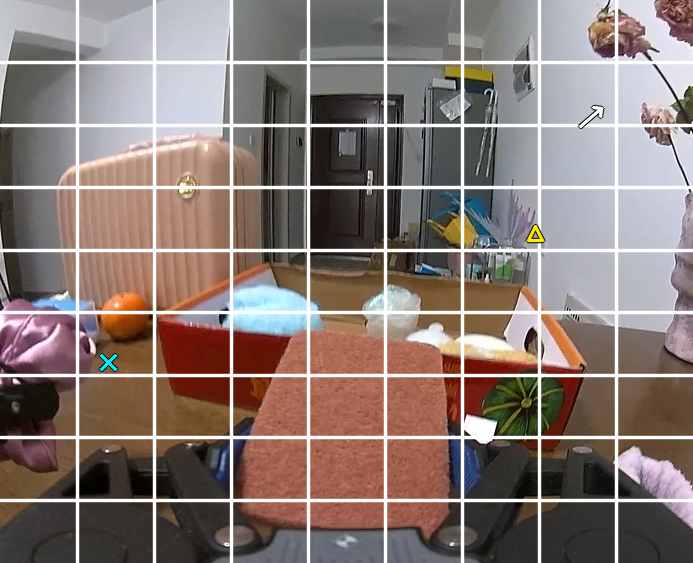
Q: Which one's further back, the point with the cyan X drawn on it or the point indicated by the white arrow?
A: The point indicated by the white arrow
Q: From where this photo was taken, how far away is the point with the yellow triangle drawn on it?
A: 177.0 centimetres
